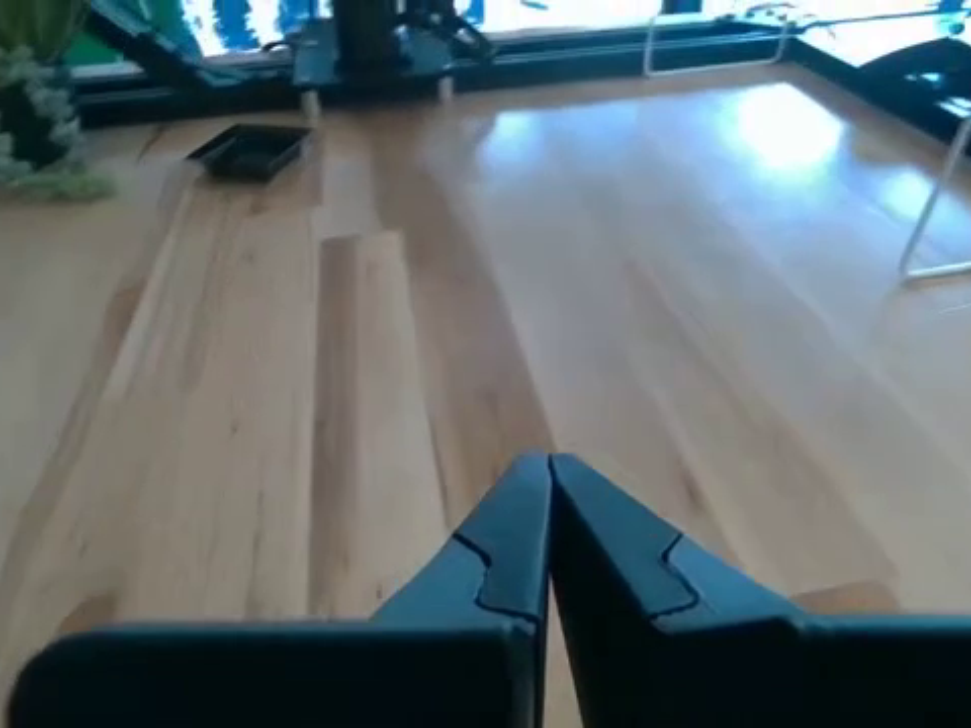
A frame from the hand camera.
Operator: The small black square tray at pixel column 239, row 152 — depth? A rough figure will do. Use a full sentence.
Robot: The picture puts the small black square tray at pixel column 239, row 152 at a depth of 433mm.
